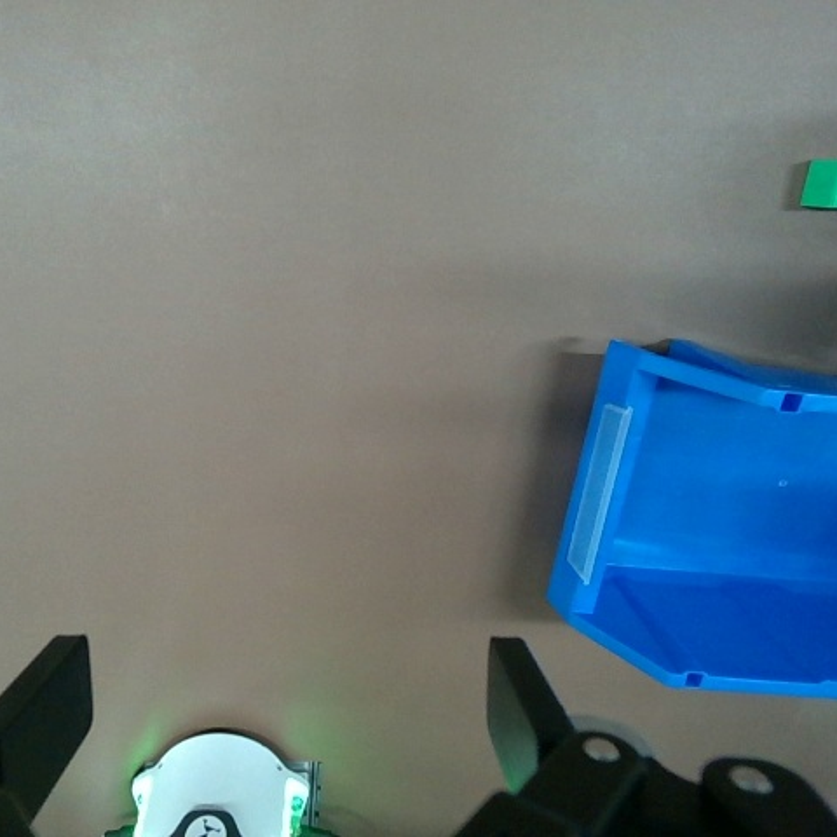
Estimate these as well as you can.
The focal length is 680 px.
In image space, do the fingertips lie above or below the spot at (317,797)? Above.
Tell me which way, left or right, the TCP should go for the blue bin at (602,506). Right.
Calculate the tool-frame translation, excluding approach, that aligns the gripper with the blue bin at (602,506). Right: 0.227 meters; down: 0.036 meters.
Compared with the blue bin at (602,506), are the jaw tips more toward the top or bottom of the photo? Bottom.
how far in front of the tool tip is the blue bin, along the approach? 0.378 meters.
